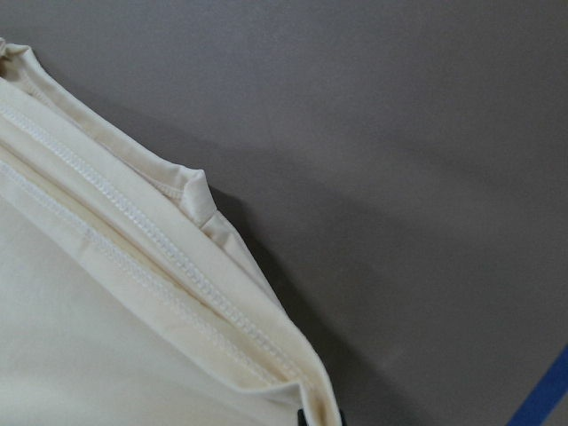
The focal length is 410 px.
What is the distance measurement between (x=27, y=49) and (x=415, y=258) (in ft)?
0.83

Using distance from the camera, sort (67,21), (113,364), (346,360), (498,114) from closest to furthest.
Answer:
(498,114), (346,360), (113,364), (67,21)

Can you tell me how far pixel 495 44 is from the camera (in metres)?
0.17

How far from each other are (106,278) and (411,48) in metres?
0.18

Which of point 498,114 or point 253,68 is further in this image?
point 253,68

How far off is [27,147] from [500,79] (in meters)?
0.24

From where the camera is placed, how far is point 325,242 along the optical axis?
193mm

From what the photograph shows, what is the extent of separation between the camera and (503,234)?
6.65 inches

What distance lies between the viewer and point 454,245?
0.574 ft

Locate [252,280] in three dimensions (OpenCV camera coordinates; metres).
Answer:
(-0.015, 0.031, 0.186)

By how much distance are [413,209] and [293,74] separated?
85 mm

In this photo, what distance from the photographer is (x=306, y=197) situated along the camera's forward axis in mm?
195

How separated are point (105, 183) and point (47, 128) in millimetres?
54

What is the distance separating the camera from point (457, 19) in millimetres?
174

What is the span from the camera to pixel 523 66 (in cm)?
16.6

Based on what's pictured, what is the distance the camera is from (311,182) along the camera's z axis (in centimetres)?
19.5

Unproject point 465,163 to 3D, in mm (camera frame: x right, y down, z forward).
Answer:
(76, -20, 173)

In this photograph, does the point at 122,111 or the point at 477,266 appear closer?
the point at 477,266

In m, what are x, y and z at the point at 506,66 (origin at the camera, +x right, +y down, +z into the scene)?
(0.091, -0.060, 0.168)

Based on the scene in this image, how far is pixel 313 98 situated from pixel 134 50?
0.11m

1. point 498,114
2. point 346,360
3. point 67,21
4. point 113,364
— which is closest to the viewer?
point 498,114

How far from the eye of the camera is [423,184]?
0.18m

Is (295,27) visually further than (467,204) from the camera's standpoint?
Yes
